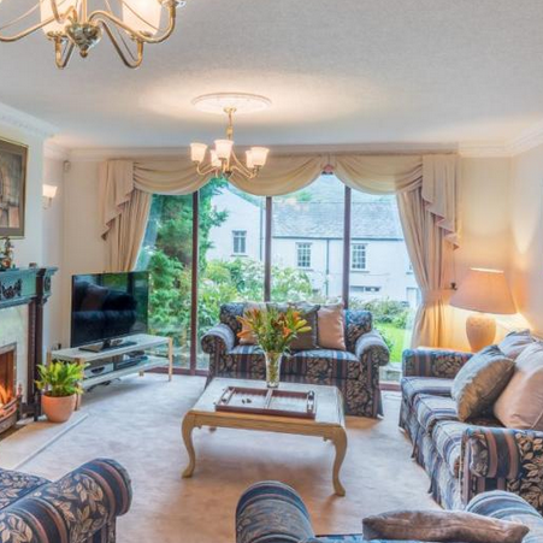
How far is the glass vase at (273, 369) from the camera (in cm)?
411.7
